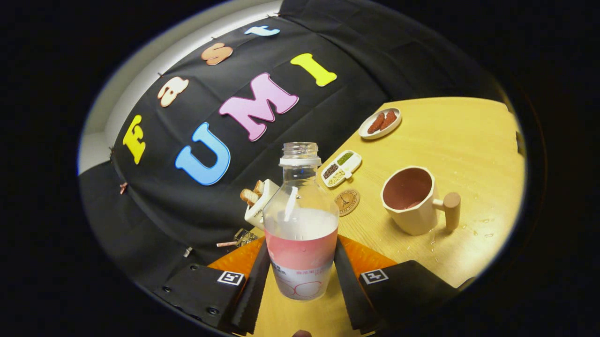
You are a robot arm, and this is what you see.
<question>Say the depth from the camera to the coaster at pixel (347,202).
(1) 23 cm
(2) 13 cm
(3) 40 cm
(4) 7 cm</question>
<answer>3</answer>
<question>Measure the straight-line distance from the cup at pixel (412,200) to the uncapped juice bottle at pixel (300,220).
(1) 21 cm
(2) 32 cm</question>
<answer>1</answer>
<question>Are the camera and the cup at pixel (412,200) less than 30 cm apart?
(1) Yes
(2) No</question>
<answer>1</answer>
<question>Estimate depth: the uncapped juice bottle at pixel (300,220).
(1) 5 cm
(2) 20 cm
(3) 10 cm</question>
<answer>3</answer>
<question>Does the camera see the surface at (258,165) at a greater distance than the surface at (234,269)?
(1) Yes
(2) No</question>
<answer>1</answer>
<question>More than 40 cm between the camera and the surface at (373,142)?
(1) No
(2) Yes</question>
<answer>2</answer>
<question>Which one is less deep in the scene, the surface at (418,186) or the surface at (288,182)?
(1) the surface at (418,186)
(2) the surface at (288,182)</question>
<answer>2</answer>
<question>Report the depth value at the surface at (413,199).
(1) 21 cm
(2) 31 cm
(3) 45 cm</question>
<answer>1</answer>
